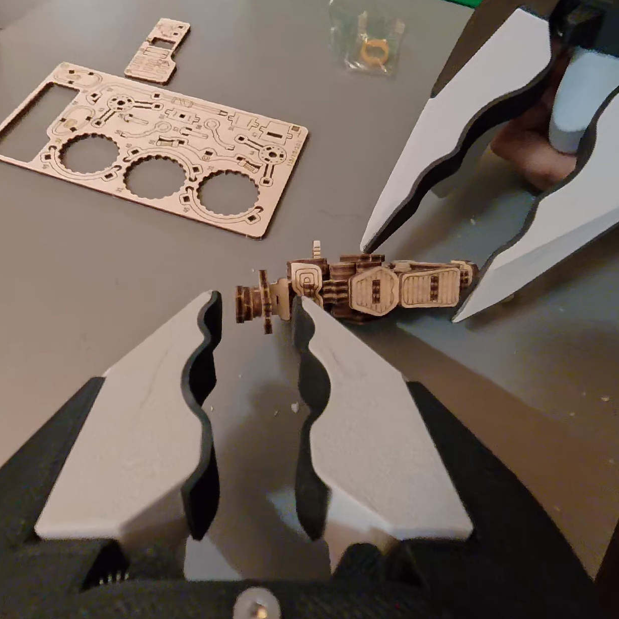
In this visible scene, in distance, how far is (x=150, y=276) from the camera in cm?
19.1

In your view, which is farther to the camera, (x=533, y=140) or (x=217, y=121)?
(x=217, y=121)

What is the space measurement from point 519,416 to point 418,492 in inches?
5.39

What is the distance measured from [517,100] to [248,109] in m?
0.156

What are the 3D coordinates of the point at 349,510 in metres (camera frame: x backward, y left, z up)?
(-0.066, -0.006, -0.034)

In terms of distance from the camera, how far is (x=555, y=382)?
0.197 m

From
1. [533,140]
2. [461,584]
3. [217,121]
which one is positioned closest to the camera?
[461,584]

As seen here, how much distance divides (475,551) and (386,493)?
1.5 cm

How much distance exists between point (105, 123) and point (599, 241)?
28.7 cm

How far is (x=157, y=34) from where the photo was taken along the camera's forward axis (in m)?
0.283

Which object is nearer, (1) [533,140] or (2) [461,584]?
(2) [461,584]

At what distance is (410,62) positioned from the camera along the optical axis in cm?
30.9

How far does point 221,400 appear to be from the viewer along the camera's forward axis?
167 mm

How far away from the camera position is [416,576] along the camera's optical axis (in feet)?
0.196

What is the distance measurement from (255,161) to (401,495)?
0.686 ft

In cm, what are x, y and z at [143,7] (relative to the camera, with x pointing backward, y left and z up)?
(-30.1, 12.5, 21.8)

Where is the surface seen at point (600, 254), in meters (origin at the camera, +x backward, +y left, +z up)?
(-0.242, -0.153, 0.027)

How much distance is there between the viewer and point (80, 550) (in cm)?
5.4

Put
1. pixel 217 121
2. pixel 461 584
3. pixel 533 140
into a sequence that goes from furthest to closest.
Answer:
pixel 217 121 > pixel 533 140 > pixel 461 584

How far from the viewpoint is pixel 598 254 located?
241 millimetres

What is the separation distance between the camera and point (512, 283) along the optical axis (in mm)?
161

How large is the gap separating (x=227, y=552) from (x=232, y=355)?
0.078m
